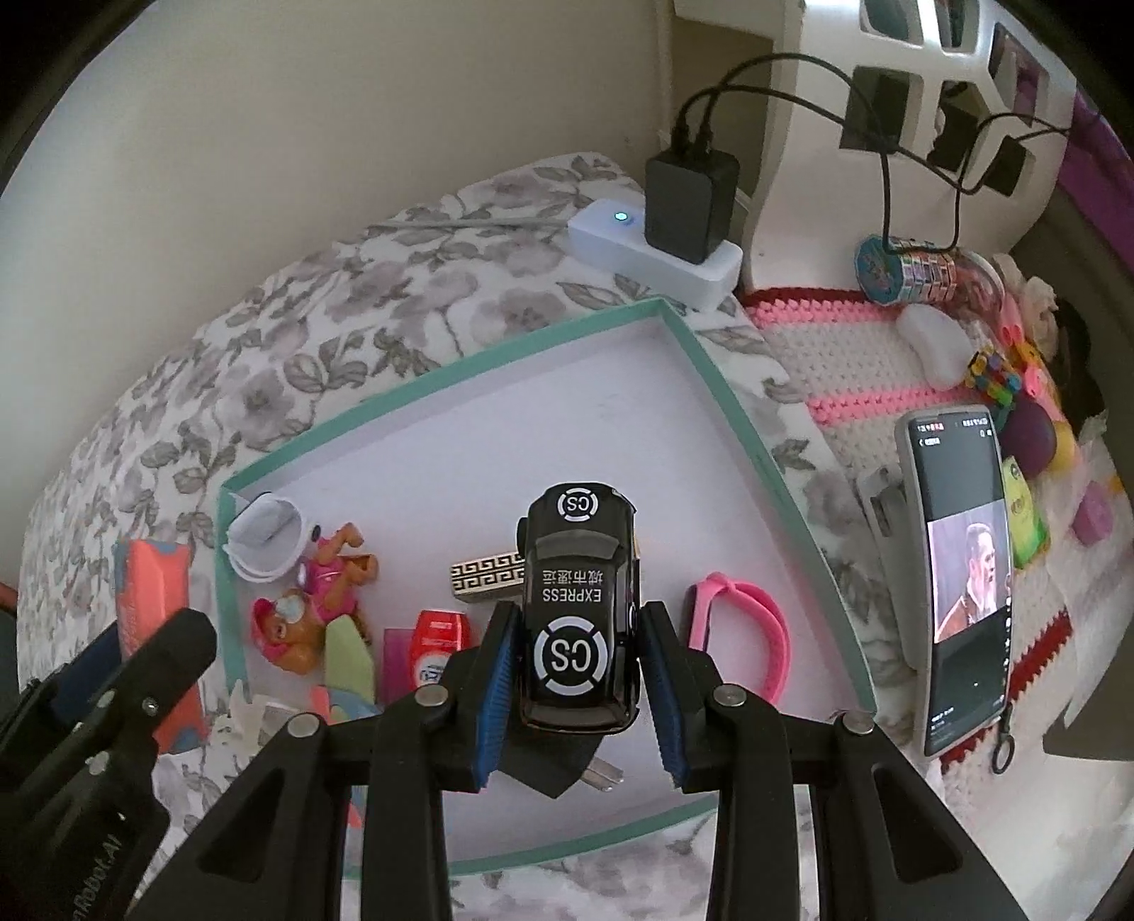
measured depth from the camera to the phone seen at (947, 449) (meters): 0.14
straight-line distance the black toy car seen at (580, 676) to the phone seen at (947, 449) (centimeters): 18
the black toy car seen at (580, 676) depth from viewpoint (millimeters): 95
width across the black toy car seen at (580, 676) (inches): 1
